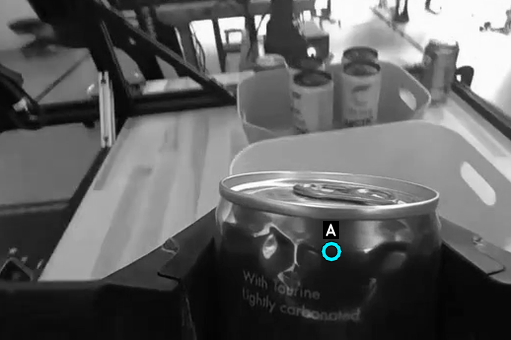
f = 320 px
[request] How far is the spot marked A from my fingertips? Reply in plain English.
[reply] My estimate: 0.055 m.
